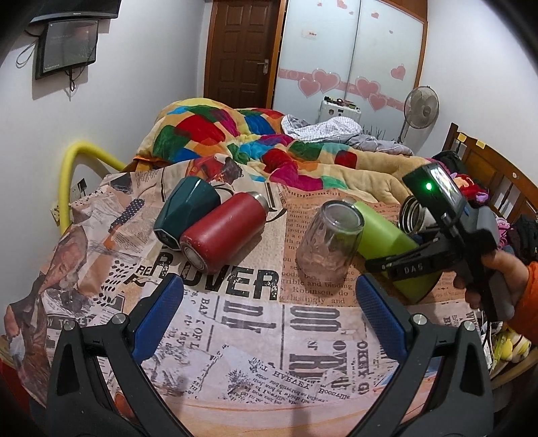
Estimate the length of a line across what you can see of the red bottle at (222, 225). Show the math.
Real size ≈ 5.6 cm
Endpoints: (210, 212), (242, 246)
Size in the image = √((242 − 210)² + (246 − 212)²) = 47 px
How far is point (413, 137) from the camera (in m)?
1.690
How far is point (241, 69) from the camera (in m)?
2.114
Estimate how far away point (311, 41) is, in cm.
142.2
